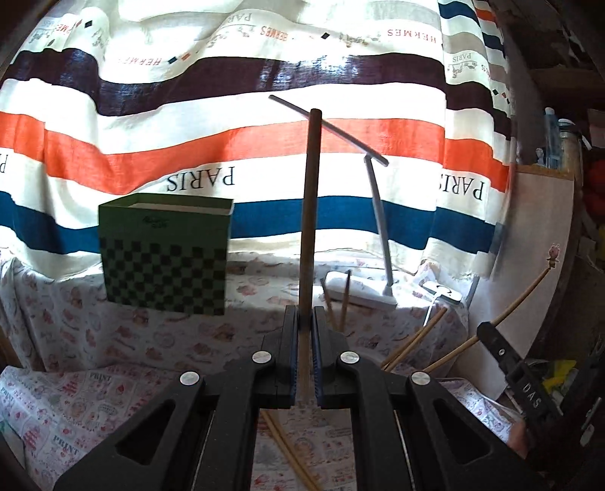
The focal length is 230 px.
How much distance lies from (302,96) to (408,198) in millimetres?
251

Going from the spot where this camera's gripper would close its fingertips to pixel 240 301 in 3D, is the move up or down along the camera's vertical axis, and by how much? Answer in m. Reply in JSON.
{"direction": "down", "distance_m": 0.036}

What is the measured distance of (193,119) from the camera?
0.860 ft

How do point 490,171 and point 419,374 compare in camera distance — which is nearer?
point 419,374

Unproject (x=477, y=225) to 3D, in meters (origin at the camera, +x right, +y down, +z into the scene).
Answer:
(0.312, -0.048, 0.322)

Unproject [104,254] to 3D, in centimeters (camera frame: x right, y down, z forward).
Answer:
(-24.4, 0.3, 21.3)

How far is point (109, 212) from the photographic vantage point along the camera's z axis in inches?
7.86

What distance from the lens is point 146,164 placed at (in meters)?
0.262

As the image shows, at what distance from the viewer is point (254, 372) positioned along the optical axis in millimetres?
70

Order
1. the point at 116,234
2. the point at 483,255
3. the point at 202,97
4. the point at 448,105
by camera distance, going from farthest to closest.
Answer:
the point at 483,255 > the point at 448,105 > the point at 202,97 > the point at 116,234

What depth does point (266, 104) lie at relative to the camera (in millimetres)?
343

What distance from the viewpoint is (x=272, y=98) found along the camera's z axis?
0.332 meters

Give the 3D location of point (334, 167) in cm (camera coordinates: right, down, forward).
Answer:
(5.7, -14.8, 38.2)

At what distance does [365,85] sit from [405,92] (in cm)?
7.4

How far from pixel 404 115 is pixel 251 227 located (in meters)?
0.323

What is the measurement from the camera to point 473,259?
0.341 metres

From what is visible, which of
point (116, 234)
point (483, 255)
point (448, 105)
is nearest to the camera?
point (116, 234)

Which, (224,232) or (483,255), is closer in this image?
(224,232)

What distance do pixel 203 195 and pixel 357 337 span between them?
1.195ft

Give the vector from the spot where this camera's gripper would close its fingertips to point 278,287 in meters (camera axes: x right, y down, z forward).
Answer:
(-0.038, 0.025, 0.256)

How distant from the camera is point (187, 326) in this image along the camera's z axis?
29.5 cm

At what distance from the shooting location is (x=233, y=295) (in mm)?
334

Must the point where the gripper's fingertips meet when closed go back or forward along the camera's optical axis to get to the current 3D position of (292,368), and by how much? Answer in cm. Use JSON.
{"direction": "back", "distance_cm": 5.5}

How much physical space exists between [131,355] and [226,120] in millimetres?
416

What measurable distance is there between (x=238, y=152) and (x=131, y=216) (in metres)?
0.228

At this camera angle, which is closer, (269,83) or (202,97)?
(202,97)

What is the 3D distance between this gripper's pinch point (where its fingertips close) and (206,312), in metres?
0.193
